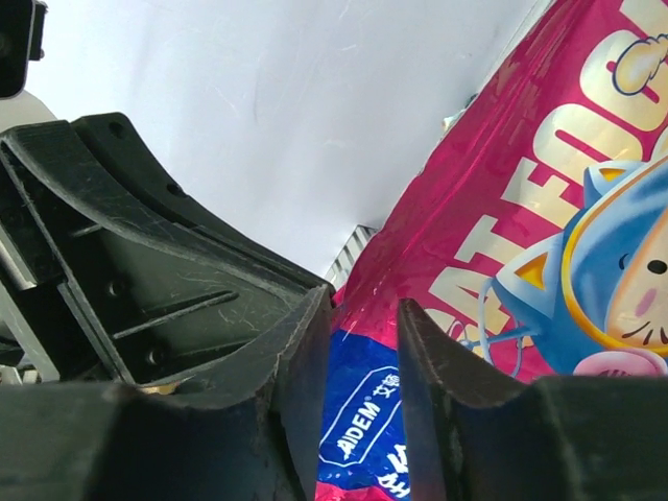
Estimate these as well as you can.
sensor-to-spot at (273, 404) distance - 6.8 cm
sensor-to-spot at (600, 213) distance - 13.8 cm
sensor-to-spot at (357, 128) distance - 57.6 cm
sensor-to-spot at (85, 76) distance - 44.8 cm
